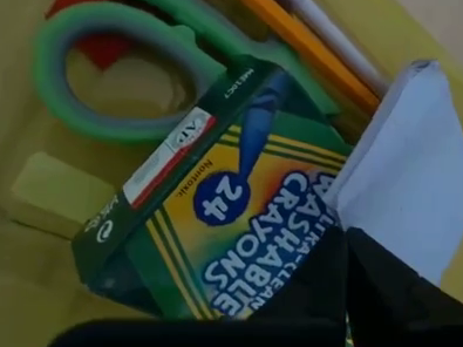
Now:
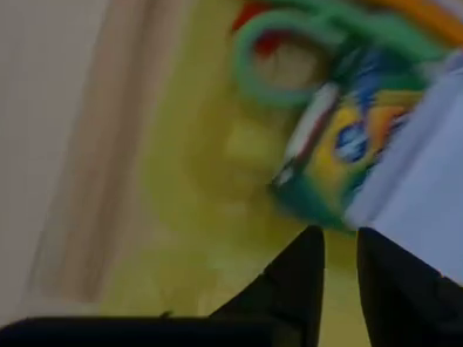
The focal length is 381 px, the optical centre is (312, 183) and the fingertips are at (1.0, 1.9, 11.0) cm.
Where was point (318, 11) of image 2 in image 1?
[180, 19]
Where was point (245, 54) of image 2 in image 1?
[55, 52]
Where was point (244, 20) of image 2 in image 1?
[66, 3]
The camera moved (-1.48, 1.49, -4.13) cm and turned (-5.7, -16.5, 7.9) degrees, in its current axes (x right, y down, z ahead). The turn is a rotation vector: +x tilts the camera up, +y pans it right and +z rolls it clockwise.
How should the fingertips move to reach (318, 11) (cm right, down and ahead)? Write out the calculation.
Same point in image 1: (180, 19)
Lens distortion: small
With the camera's turn undone = (180, 19) rotated by (5.7, 16.5, -7.9) degrees = (268, -3)
Parallax in x = 268 - 318 = -50 px
Pixels from centre = 268 - 312 = -44 px
Depth = (focal length · move right - pixels from centre · move ahead) / parallax = (381 · (-1.48) - (-44) · (-4.13)) / (-50) = (-563.88 - 181.72) / (-50) = -745.6 / (-50) = 14.9 cm
Right of the camera = (x - centre x) · depth / focal length = (318 - 312) · 14.9 / 381 = 0.2 cm
Down from the camera = (y - centre y) · depth / focal length = (11 - 183) · 14.9 / 381 = -6.7 cm
Offset = (right, down, depth) - fingertips = (0.2, -6.7, 14.9) - (1.0, 1.9, 11.0) = (-0.8, -8.6, 3.9) cm
Between the fingers? no
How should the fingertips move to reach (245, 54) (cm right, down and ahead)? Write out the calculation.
Same point in image 1: (55, 52)
Lens distortion: small
With the camera's turn undone = (55, 52) rotated by (5.7, 16.5, -7.9) degrees = (171, 56)
Parallax in x = 171 - 245 = -74 px
Pixels from centre = 171 - 312 = -141 px
Depth = (focal length · move right - pixels from centre · move ahead) / parallax = (381 · (-1.48) - (-141) · (-4.13)) / (-74) = (-563.88 - 582.33) / (-74) = -1146.21 / (-74) = 15.5 cm
Right of the camera = (x - centre x) · depth / focal length = (245 - 312) · 15.5 / 381 = -2.7 cm
Down from the camera = (y - centre y) · depth / focal length = (54 - 183) · 15.5 / 381 = -5.2 cm
Offset = (right, down, depth) - fingertips = (-2.7, -5.2, 15.5) - (1.0, 1.9, 11.0) = (-3.7, -7.1, 4.5) cm
Between the fingers? no
